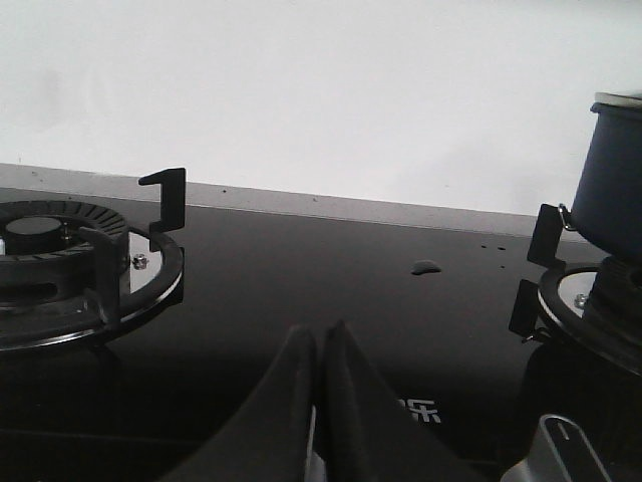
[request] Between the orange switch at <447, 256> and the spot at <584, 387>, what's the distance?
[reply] no orange switch in view
